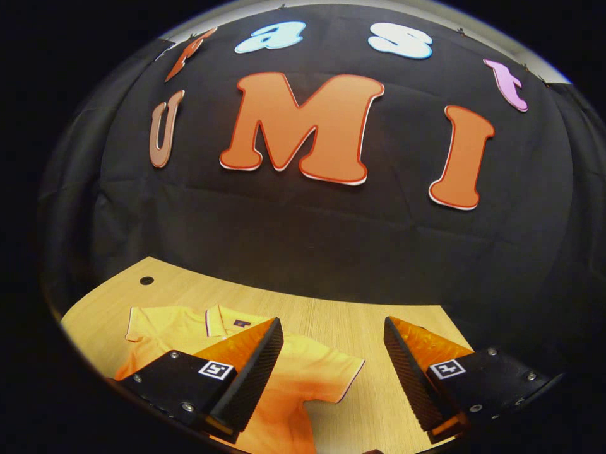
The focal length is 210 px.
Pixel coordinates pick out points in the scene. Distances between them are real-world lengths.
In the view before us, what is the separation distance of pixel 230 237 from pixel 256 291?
0.630 ft

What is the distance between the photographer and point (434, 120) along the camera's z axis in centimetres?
35.1

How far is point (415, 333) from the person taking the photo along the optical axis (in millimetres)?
95

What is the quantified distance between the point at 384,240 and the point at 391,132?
11.84 inches

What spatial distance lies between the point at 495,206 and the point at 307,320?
2.020 ft

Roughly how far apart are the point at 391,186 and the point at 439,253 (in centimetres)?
24.2

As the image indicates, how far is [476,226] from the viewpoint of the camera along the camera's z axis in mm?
396

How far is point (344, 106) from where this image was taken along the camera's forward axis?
0.385 metres

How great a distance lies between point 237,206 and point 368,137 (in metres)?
0.384

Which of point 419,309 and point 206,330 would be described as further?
point 419,309

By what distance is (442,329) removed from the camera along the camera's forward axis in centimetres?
36.6

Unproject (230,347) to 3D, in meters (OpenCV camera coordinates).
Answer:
(-0.045, 0.078, 0.093)

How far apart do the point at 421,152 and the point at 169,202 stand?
744mm

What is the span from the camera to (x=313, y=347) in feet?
1.127

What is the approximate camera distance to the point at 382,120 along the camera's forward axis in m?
0.383

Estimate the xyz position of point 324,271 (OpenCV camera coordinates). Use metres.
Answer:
(0.057, 0.136, 0.530)

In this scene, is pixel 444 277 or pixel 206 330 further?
pixel 444 277

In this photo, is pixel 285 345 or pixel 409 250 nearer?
pixel 285 345

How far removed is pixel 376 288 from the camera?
51.6cm

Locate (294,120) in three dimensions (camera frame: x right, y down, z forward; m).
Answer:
(-0.029, -0.285, 0.420)

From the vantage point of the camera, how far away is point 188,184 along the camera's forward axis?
1.759 feet
